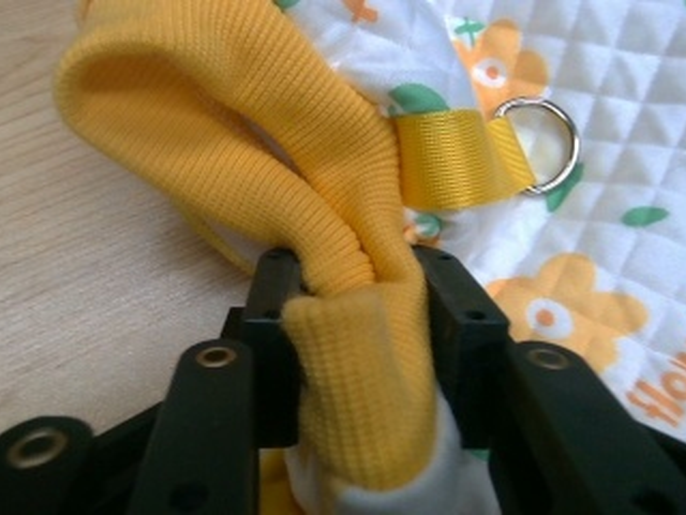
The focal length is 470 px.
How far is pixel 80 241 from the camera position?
109mm

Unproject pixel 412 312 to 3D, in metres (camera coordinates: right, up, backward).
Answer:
(0.012, -0.009, -0.081)

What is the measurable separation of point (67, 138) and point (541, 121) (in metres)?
0.130

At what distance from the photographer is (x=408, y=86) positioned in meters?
0.089

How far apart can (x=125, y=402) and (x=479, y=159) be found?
0.090m

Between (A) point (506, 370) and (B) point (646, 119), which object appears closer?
(A) point (506, 370)

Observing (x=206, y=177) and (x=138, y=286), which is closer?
(x=206, y=177)

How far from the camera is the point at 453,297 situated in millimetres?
80

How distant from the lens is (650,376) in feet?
0.369

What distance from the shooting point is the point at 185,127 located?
0.077 metres

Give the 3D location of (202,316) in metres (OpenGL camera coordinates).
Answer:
(-0.033, -0.014, -0.107)

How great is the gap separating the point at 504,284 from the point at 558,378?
1.51 inches

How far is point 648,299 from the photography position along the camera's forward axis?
0.390 ft

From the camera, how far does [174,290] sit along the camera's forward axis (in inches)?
4.26

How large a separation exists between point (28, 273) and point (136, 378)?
0.037m

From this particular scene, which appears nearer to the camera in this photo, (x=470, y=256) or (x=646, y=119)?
(x=470, y=256)

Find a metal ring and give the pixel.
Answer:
(541, 146)

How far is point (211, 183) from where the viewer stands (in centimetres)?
7.9
